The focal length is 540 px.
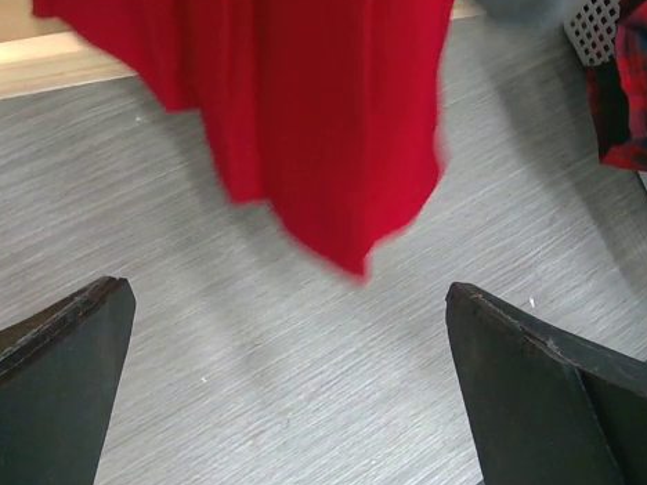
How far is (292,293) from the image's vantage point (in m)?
0.43

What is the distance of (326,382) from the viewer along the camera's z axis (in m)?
0.42

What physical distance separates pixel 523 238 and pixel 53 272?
38.9cm

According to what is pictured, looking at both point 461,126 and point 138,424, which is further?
point 461,126

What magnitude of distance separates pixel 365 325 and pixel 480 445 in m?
0.31

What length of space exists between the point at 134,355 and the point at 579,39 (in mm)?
494

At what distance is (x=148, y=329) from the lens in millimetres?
397

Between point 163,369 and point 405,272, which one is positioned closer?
point 163,369

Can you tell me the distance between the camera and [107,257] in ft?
1.31

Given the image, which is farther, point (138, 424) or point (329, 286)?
point (329, 286)

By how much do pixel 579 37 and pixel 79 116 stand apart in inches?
18.24

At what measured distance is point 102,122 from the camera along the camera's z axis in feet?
1.37

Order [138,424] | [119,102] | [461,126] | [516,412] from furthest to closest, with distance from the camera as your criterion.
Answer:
[461,126], [119,102], [138,424], [516,412]

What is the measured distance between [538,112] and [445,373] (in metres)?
0.26

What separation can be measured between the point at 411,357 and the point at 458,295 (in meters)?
0.31

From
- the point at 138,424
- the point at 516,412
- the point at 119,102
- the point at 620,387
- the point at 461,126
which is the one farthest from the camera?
the point at 461,126

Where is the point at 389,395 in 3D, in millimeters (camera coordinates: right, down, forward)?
(51, 120, 431)

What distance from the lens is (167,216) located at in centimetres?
41.7

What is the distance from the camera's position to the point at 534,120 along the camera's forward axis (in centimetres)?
51.8

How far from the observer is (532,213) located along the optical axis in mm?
496

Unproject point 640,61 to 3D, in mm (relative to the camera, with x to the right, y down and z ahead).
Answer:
(238, -136, 411)

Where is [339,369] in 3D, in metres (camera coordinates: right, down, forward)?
(0.012, 0.099, 0.426)

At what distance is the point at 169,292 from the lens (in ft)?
1.33
